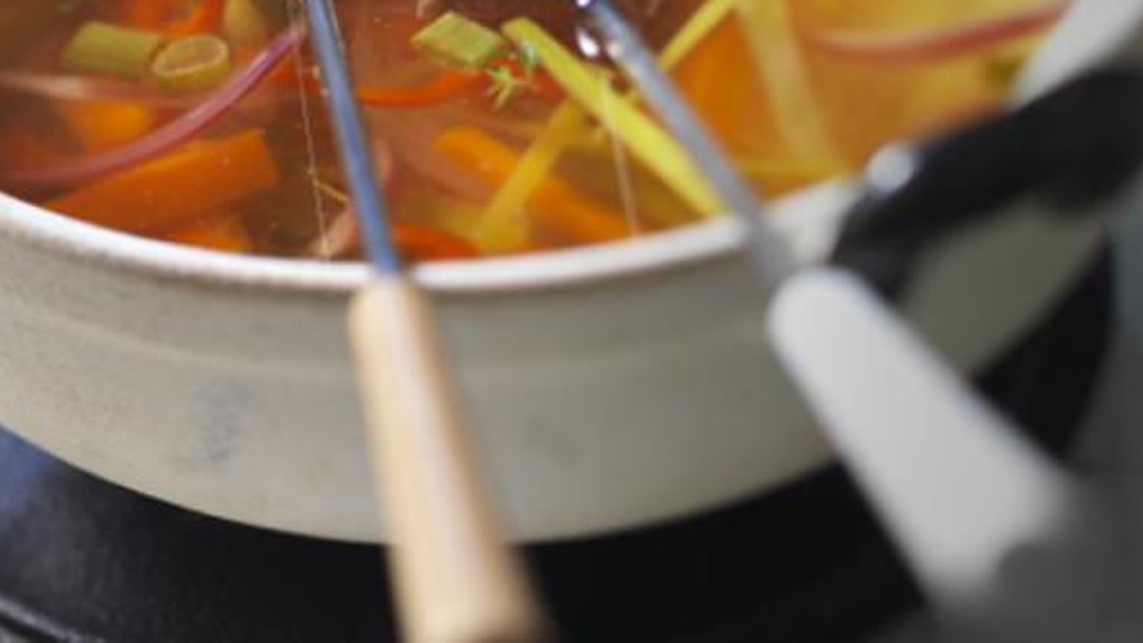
| more remote of the white fork handle seen at x=946, y=471 and the point at x=165, y=169 | point at x=165, y=169 |
| the wooden fork handle seen at x=435, y=484 z distance from camera (meters) | 0.33 |
| the wooden fork handle seen at x=435, y=484 ↔ the white fork handle seen at x=946, y=471 distance (meters) | 0.05 |
| which farther the point at x=401, y=363 vs the point at x=430, y=171 | point at x=430, y=171 |
| the point at x=268, y=82 distance from lens (meters) | 0.44 |
